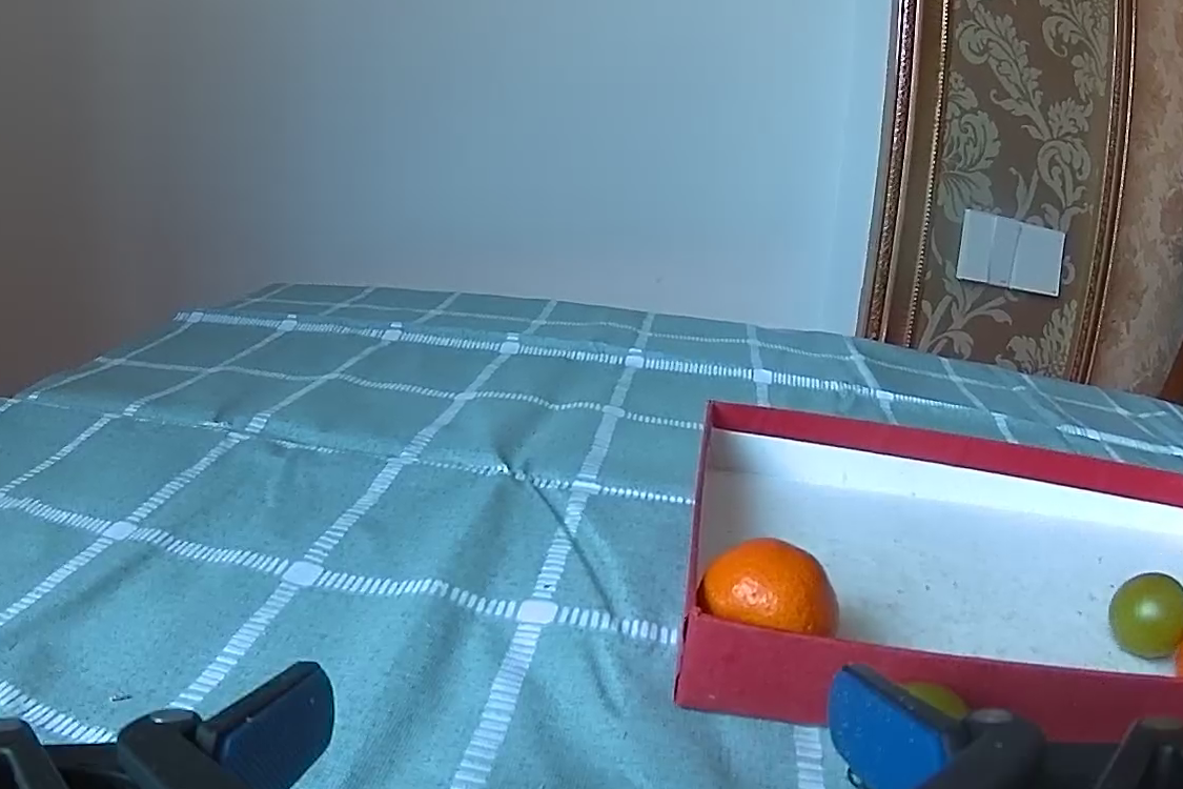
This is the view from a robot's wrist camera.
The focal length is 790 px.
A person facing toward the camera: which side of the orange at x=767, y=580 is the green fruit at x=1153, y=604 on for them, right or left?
left
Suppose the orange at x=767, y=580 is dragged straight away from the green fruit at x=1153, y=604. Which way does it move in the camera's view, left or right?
left
